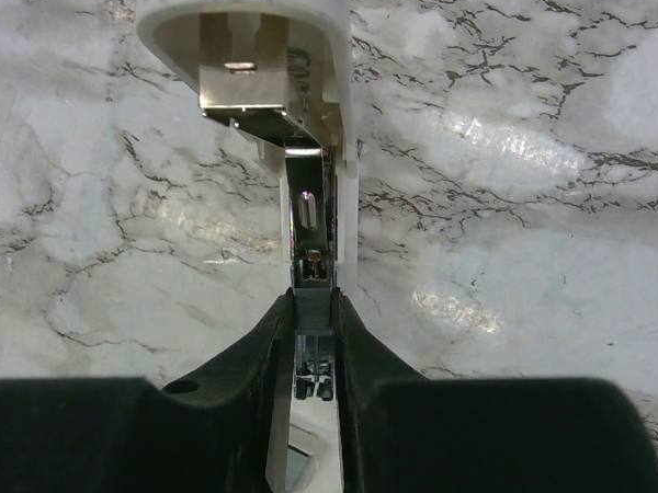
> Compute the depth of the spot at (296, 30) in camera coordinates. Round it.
about 0.06 meters
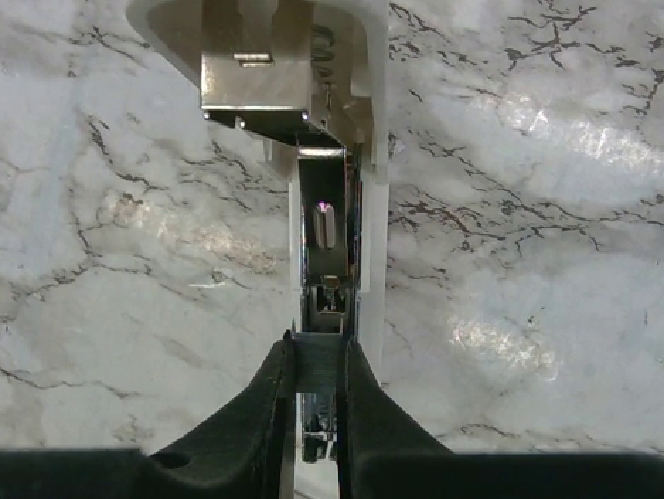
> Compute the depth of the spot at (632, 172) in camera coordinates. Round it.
about 0.16 meters
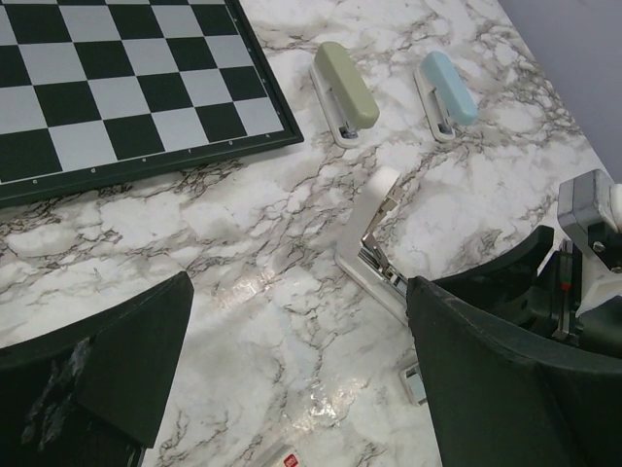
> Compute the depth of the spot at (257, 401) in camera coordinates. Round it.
about 0.28 meters
